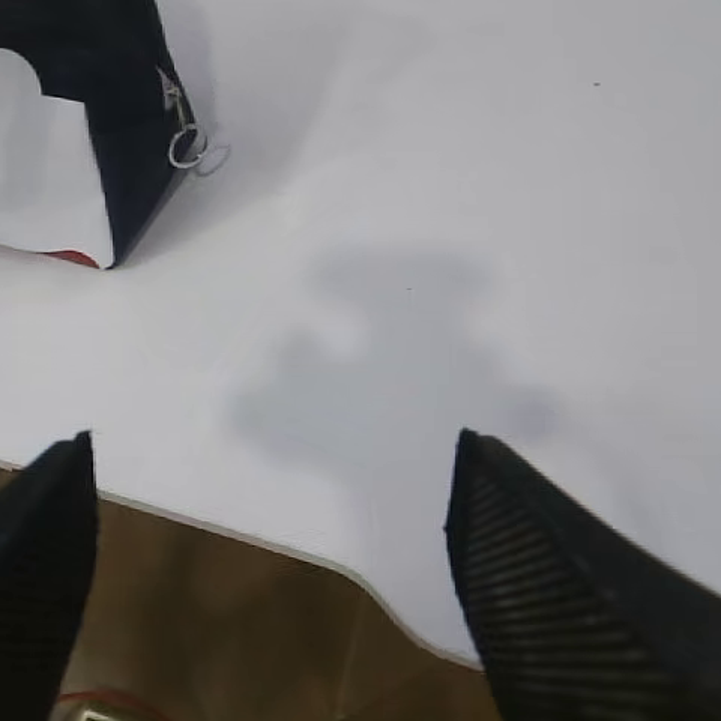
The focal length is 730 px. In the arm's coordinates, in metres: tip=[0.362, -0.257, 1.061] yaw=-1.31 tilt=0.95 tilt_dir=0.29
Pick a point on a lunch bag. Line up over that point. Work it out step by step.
Lunch bag: pixel (5, 120)
Going straight down, the gripper lands at: (286, 663)
Error right in the image ≈ -0.149 m
Error up in the image ≈ 0.274 m
Image right, in the arm's axes = (cos(yaw), sin(yaw)) = (cos(-1.31), sin(-1.31)) = (0.258, -0.966)
Image up, in the arm's axes = (-sin(yaw), cos(yaw)) = (0.966, 0.258)
Move = error right * image right + error up * image up = -0.149 * (0.258, -0.966) + 0.274 * (0.966, 0.258) = (0.226, 0.215) m
New position = tip + move = (0.362, -0.257) + (0.226, 0.215) = (0.588, -0.042) m
Distance to move = sqrt(0.226^2 + 0.215^2) = 0.312 m
Lined up before moving (within 0.02 m)? 0.312 >= 0.02, so no
